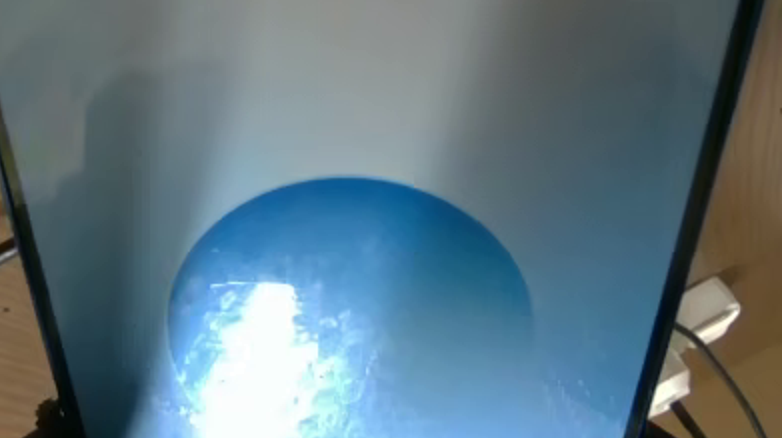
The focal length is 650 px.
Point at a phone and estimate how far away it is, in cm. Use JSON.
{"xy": [361, 97], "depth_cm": 6.5}
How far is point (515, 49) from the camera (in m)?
0.062
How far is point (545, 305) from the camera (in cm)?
7.5
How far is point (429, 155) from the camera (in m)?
0.067
